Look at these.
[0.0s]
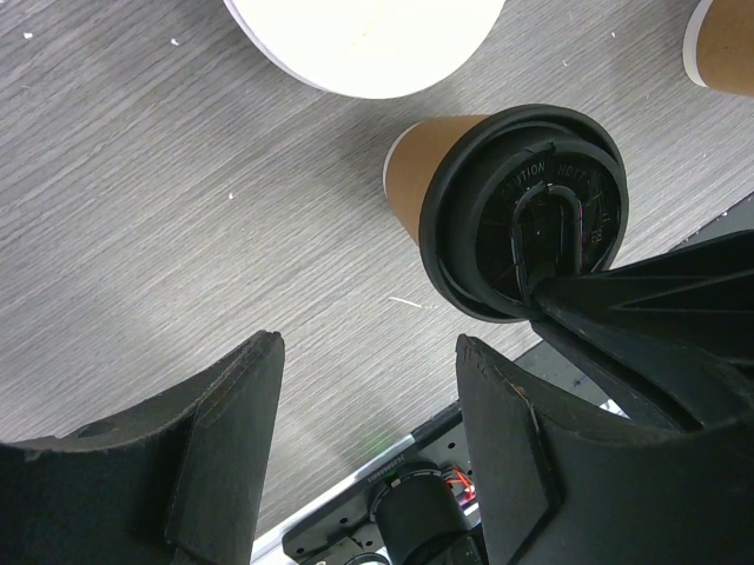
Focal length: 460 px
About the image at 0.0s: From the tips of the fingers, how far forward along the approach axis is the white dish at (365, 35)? approx. 0.137 m
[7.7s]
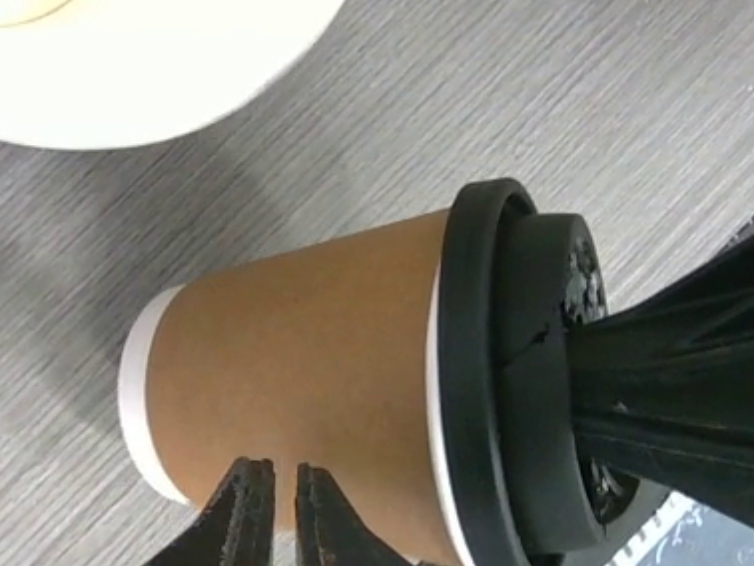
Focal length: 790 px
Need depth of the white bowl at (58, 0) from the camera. approx. 0.169 m
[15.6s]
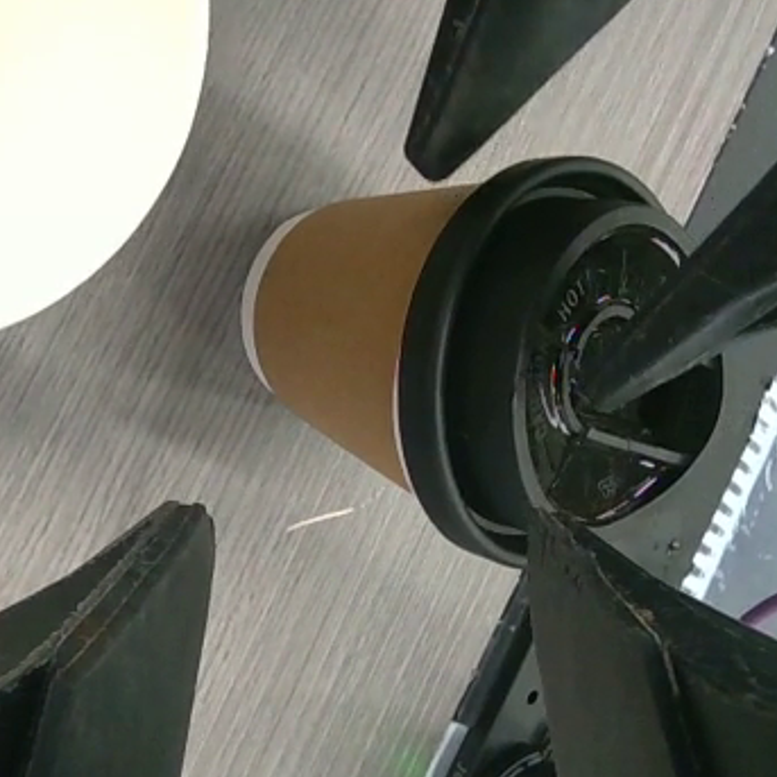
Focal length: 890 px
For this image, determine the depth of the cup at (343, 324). approx. 0.191 m
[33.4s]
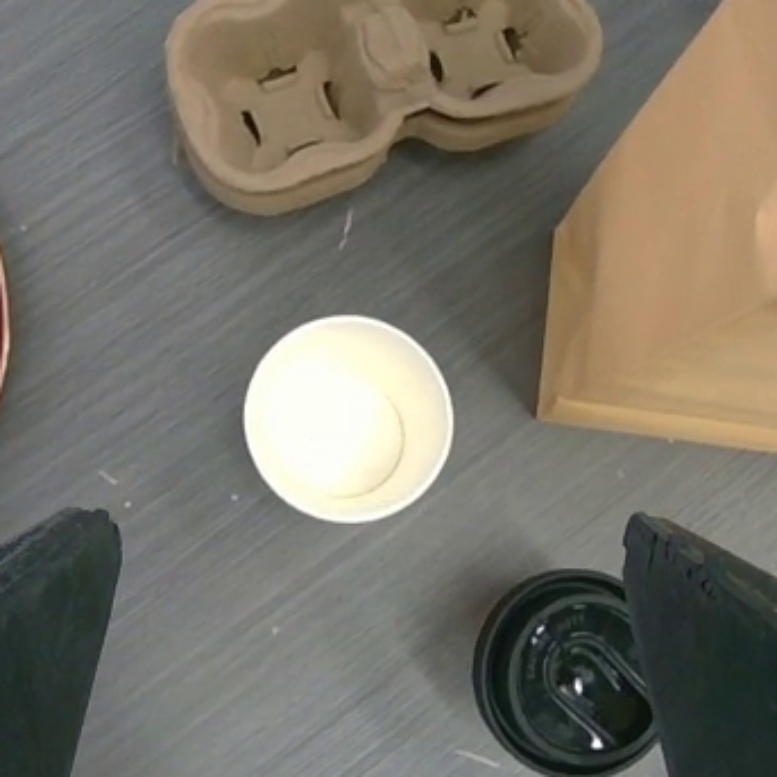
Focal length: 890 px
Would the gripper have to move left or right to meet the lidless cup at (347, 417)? left
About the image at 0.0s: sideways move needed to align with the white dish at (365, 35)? left by 0.001 m
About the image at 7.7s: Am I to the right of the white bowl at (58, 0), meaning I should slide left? yep
